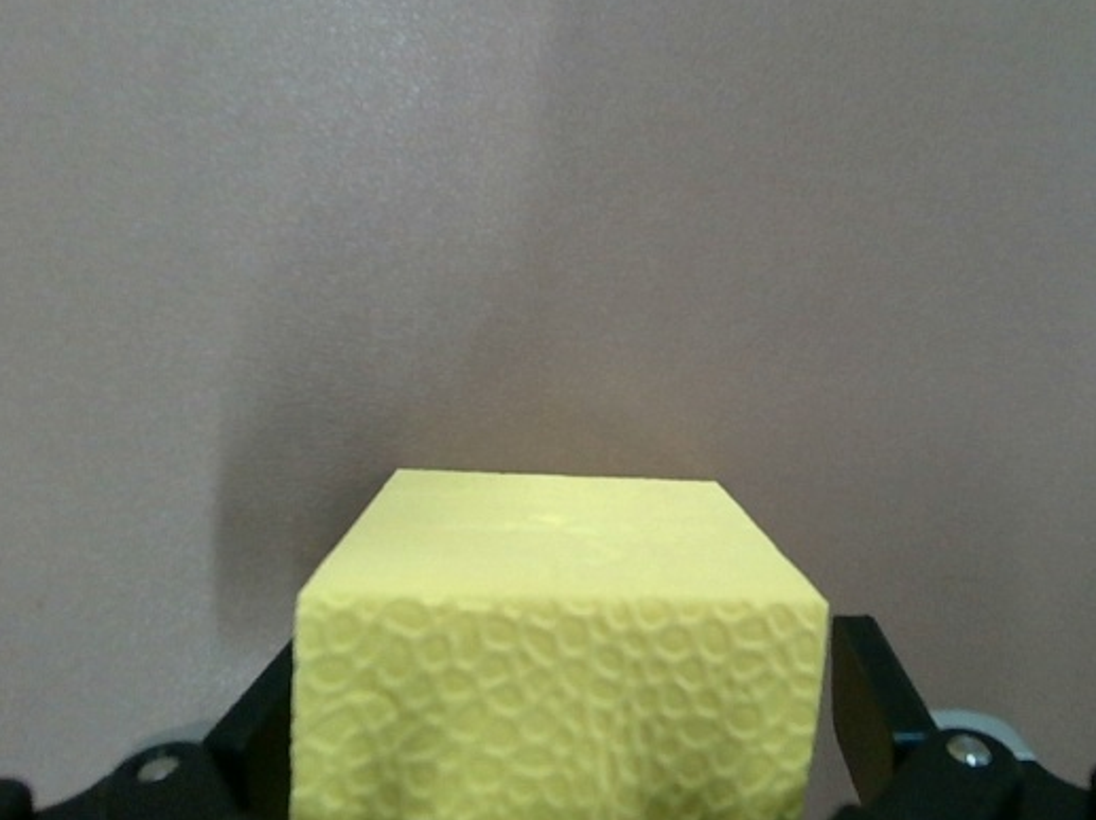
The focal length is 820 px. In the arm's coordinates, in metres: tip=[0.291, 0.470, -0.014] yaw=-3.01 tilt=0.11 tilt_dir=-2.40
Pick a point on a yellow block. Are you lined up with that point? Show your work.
Yellow block: pixel (543, 657)
Going straight down, the gripper lands at: (590, 632)
Offset right in the picture ≈ -0.007 m
Offset up in the picture ≈ 0.026 m (as if seen from straight overhead; perspective puts the point's pixel below the landing spot)
Picture right, in the arm's axes = (cos(yaw), sin(yaw)) = (cos(-3.01), sin(-3.01)) = (-0.991, -0.131)
Picture up, in the arm's axes = (-sin(yaw), cos(yaw)) = (0.131, -0.991)
Move = offset right · picture right + offset up · picture up = -0.007 · (-0.991, -0.131) + 0.026 · (0.131, -0.991) = (0.010, -0.025) m
Goal = tip + move = (0.291, 0.470) + (0.010, -0.025) = (0.301, 0.445) m
Distance to move = √(0.010² + (-0.025)²) = 0.027 m
Lined up (within 0.02 m)? 0.027 ≥ 0.02, so no
